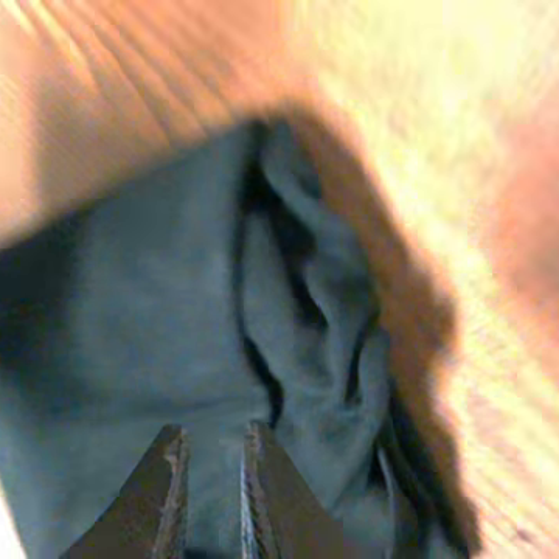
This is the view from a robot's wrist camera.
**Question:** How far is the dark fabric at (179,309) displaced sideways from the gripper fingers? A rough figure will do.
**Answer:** 17 mm to the left

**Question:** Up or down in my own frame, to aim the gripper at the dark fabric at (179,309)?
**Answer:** down

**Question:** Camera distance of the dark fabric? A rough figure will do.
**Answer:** 237 mm

